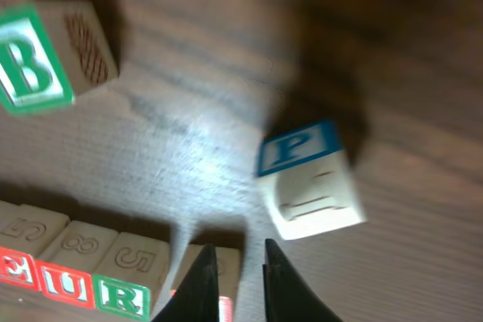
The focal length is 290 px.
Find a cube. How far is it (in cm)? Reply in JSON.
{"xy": [303, 175], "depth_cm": 9.6}
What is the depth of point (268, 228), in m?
0.149
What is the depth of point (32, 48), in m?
0.090
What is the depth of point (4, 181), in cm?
16.3
